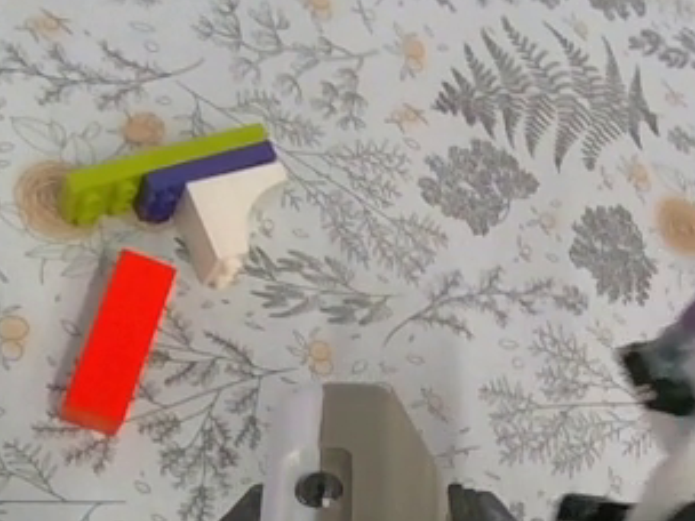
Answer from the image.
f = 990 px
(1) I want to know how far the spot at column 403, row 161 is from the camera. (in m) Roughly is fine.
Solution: ~0.54 m
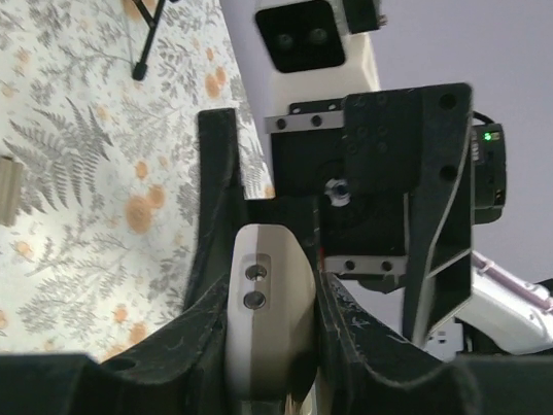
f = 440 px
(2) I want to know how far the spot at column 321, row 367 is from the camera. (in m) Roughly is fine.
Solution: ~0.11 m
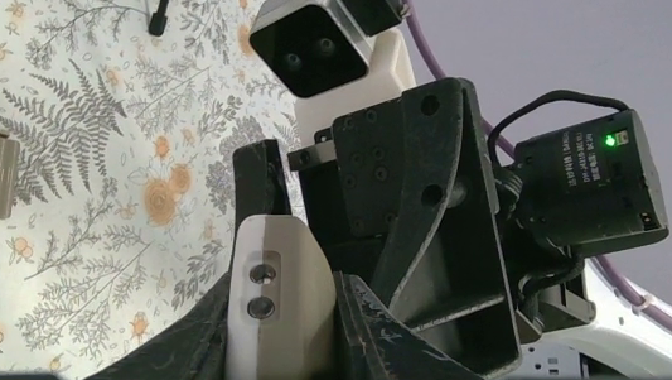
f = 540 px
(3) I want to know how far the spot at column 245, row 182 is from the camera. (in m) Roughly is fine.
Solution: ~0.23 m
